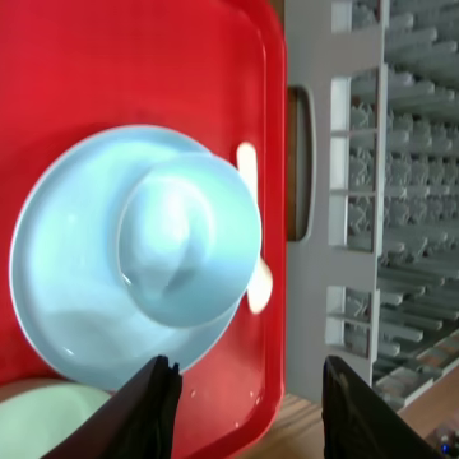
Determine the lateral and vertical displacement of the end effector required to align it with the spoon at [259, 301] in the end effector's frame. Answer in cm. right: 0.8 cm, then down: 15.9 cm
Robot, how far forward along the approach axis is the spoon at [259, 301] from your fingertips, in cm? 25.0 cm
